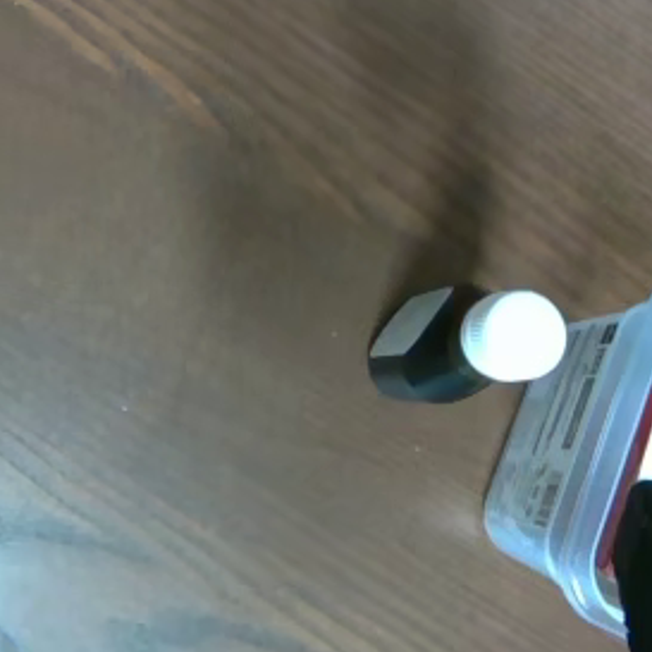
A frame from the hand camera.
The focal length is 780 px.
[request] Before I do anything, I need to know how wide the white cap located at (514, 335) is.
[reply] ~34 mm.
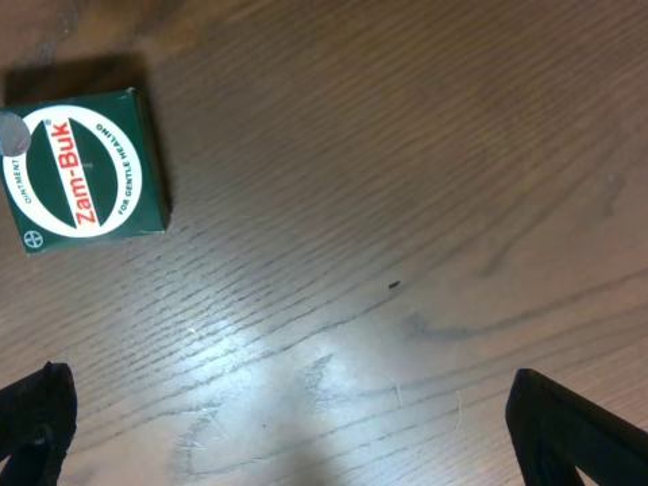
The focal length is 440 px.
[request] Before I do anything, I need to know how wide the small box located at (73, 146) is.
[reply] ~62 mm.
